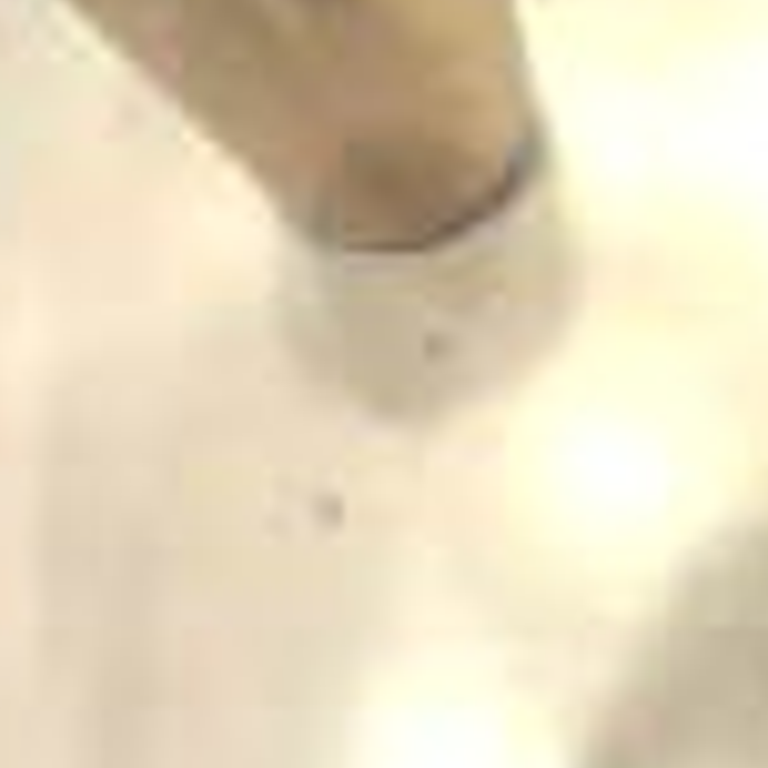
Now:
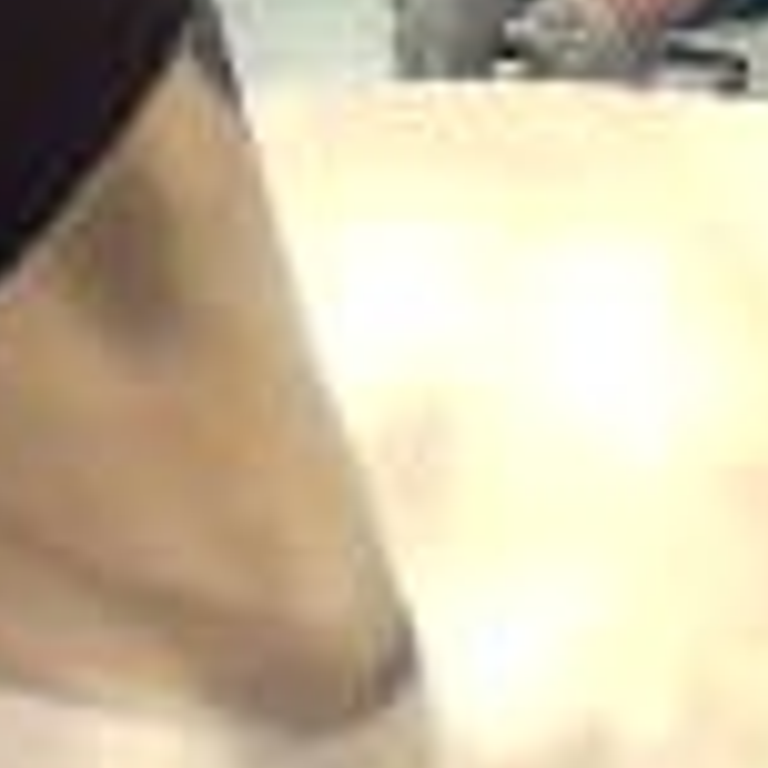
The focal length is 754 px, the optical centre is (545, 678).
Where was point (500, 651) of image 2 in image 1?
[648, 145]
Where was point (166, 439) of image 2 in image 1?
moved
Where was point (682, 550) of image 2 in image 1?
out of view
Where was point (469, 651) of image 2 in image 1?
[611, 147]
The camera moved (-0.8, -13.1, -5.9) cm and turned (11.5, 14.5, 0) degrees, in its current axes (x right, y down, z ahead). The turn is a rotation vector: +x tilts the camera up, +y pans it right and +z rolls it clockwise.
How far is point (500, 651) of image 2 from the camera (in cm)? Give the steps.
In image 1: (648, 145)
Lens distortion: too large to triangulate
Estimated depth ≈ 33.3 cm
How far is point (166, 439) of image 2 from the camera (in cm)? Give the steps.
In image 1: it moved, so can't triangulate
Estimated depth ≈ 7.7 cm
